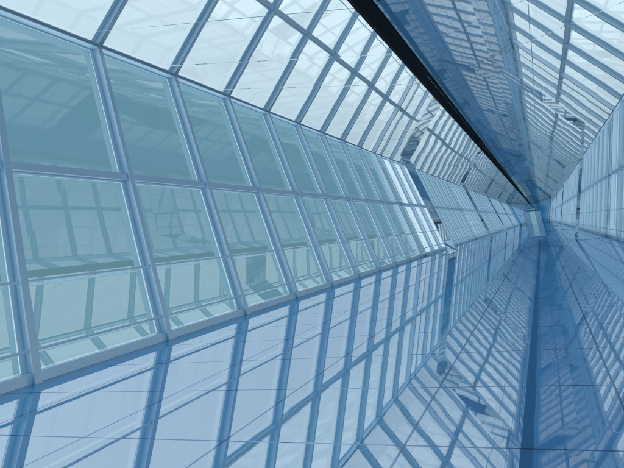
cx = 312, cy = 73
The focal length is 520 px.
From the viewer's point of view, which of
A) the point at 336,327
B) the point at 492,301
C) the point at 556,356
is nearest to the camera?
the point at 556,356

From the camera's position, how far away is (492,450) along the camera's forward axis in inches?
90.8

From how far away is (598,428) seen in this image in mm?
2411

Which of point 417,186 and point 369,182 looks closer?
point 417,186

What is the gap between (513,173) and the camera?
1201 inches

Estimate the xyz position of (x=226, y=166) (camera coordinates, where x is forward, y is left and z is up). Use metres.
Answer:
(40.01, 6.59, -7.25)

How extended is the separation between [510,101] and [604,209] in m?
9.68

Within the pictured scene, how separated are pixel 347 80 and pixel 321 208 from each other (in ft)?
80.3

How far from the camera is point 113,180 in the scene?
744 centimetres

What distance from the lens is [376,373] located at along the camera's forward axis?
12.6 feet

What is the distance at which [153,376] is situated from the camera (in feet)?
15.3

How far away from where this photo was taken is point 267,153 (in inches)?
1496

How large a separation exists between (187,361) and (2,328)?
52641 mm

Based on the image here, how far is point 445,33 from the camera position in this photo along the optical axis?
7.58m

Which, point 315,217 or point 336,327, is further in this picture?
point 315,217

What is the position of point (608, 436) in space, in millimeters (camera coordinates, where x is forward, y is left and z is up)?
(2308, -1326, -1626)

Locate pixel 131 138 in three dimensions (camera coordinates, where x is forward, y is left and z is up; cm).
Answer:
(4740, 1654, -601)

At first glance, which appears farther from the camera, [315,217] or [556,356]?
[315,217]

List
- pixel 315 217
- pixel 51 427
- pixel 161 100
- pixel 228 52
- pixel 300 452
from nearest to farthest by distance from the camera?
1. pixel 300 452
2. pixel 51 427
3. pixel 228 52
4. pixel 315 217
5. pixel 161 100

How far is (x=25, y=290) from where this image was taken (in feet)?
17.4

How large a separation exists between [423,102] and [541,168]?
2564 cm

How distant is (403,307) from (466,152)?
13681 mm

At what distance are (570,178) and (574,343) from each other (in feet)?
122
